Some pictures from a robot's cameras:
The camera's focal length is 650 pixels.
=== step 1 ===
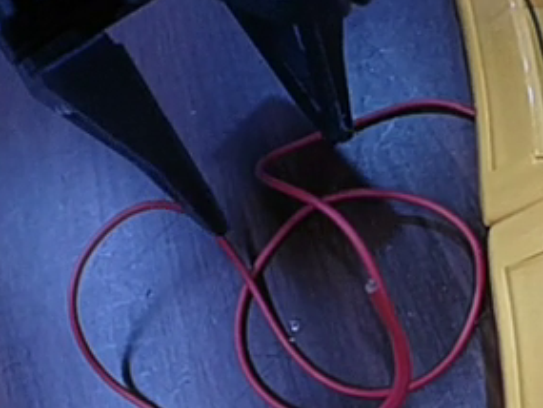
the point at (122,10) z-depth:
16.4 centimetres
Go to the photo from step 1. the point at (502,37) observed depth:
20.8 centimetres
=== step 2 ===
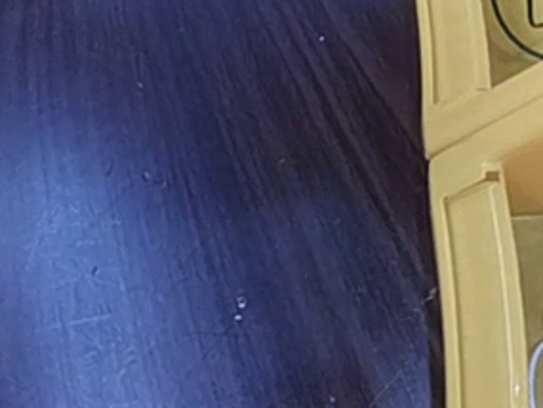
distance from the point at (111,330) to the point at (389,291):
10.2 centimetres
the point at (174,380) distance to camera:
21.9 centimetres
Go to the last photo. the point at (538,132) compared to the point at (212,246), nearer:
the point at (538,132)
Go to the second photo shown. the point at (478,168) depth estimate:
17.5 centimetres
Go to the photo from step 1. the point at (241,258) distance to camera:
24.1 centimetres
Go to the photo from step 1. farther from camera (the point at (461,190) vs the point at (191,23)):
the point at (191,23)
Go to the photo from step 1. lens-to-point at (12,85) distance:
31.5 centimetres
